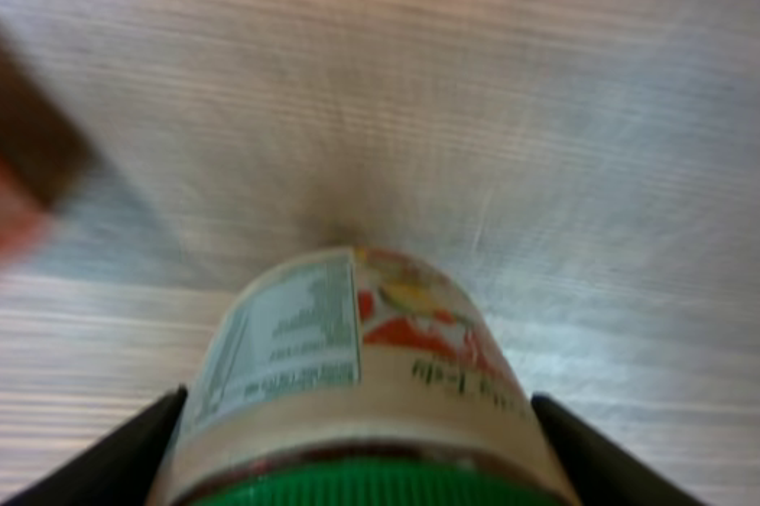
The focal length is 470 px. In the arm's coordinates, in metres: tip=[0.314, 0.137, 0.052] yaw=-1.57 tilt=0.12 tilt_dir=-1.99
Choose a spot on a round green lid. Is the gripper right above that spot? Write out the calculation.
Round green lid: at (350, 482)
Spot straight below the gripper: (340, 274)
Offset right in the picture ≈ -0.004 m
Offset up in the picture ≈ 0.026 m, ignoring height (the point only appears below the landing spot because of the viewpoint)
Picture right, in the arm's axes = (cos(yaw), sin(yaw)) = (cos(-1.57), sin(-1.57)) = (0.001, -1.000)
Picture up, in the arm's axes = (-sin(yaw), cos(yaw)) = (1.000, 0.001)
Move = offset right × picture right + offset up × picture up = -0.004 × (0.001, -1.000) + 0.026 × (1.000, 0.001) = (0.026, 0.004) m
New position = tip + move = (0.314, 0.137) + (0.026, 0.004) = (0.340, 0.141) m
Distance to move = √(0.026² + 0.004²) = 0.026 m
Lined up (within 0.02 m)? 0.026 ≥ 0.02, so no
